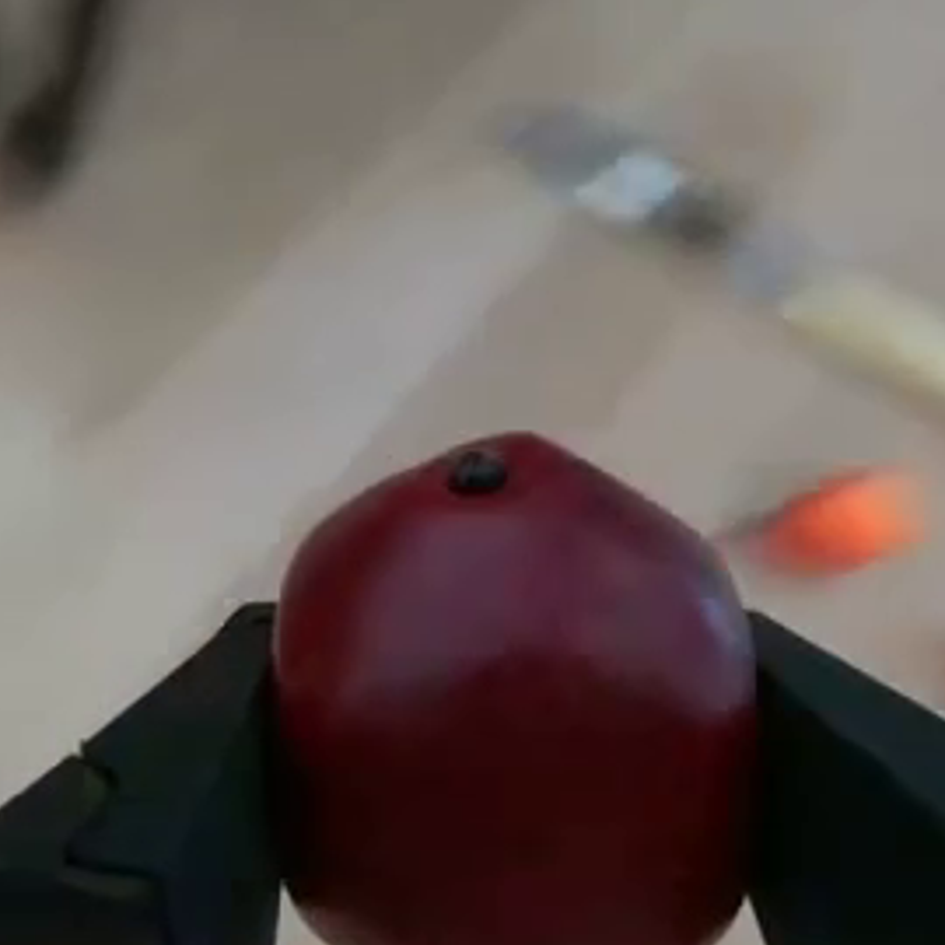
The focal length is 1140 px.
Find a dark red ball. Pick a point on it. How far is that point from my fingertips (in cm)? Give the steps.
Where the fingertips would meet: pixel (506, 654), depth ~ 11.0 cm
Dark red ball: pixel (505, 705), depth ~ 8.2 cm
Forward = object depth - fingertip depth = 8.2 - 11.0 = -2.8 cm
Right of the fingertips ~ -0.3 cm
Down from the fingertips ~ -0.1 cm
Distance = sqrt(forward**2 + right**2 + down**2) = sqrt((-2.8)**2 + (-0.3)**2 + (-0.1)**2) = 2.8 cm
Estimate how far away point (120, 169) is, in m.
0.274
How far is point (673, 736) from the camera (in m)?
0.083
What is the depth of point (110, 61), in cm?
28.2
